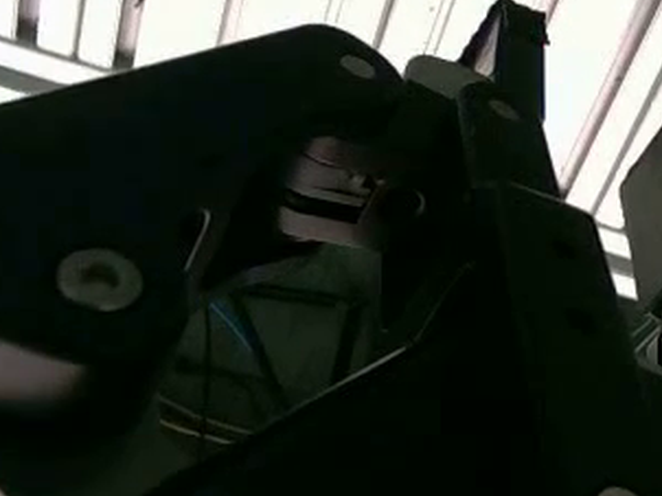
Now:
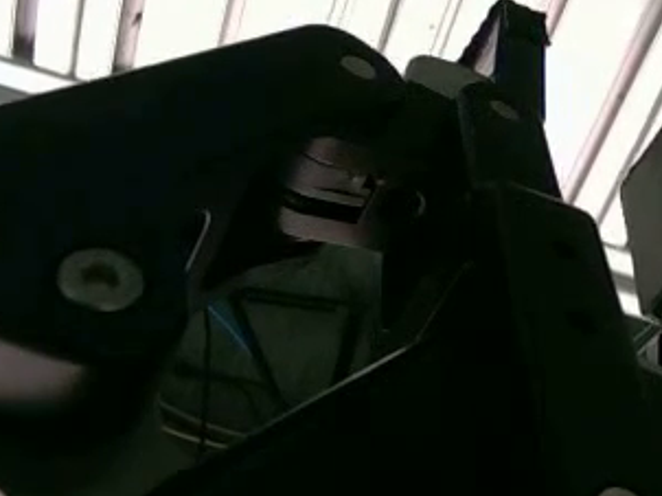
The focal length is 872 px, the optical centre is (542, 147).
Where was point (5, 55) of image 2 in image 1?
[9, 37]
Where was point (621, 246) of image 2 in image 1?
[617, 229]
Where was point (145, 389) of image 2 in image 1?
on the gripper
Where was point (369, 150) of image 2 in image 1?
on the gripper
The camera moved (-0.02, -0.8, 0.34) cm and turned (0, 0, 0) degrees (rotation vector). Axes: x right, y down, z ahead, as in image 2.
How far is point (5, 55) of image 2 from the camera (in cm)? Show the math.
Same point in image 1: (9, 37)
Lens distortion: too large to triangulate
Estimated depth ≈ 36.0 cm
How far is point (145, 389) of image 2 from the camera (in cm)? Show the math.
Same point in image 1: it moves with the camera, so can't triangulate
Estimated depth ≈ 6.9 cm
